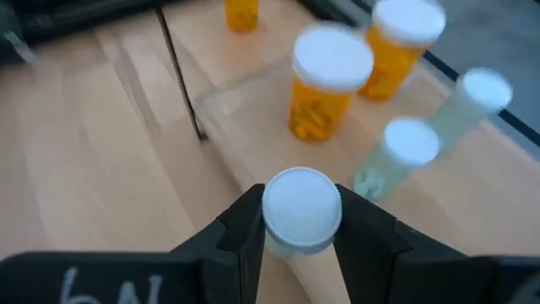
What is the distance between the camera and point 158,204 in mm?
217

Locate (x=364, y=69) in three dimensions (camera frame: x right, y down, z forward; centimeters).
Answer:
(5.2, -4.3, 14.7)

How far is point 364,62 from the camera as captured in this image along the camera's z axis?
149mm

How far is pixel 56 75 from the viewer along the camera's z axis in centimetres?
27.8

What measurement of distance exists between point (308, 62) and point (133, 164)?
17.3 cm

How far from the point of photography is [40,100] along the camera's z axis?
26.2cm

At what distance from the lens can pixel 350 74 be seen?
0.145 m

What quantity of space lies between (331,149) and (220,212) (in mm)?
99

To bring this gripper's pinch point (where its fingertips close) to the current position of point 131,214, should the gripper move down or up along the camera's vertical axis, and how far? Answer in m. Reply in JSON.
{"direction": "down", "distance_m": 0.033}

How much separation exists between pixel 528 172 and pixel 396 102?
105mm

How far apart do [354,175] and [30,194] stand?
25.2 cm

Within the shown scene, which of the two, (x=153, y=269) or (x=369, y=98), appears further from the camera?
(x=369, y=98)

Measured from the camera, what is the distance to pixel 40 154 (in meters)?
0.233

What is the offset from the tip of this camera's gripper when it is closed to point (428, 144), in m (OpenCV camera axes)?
(0.067, -0.020, 0.021)

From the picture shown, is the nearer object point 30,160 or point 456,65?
point 30,160

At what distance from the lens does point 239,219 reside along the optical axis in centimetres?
7.3

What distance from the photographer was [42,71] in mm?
280

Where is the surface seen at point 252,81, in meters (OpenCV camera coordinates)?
(-0.012, -0.056, 0.229)

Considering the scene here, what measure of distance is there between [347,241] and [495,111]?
13.2 centimetres

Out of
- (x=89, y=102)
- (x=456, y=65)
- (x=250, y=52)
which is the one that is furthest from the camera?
(x=456, y=65)

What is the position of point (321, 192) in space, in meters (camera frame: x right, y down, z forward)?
(0.018, 0.014, 0.091)

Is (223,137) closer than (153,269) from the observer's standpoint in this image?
No

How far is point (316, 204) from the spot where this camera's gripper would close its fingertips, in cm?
2.1

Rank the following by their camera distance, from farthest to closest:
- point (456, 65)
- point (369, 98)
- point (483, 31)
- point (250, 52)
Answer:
point (483, 31), point (456, 65), point (250, 52), point (369, 98)

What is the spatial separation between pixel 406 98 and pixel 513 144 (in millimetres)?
86

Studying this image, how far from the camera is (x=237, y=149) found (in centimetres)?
19.6

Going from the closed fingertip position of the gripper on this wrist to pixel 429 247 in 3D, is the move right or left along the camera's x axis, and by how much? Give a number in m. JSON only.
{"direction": "right", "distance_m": 0.025}
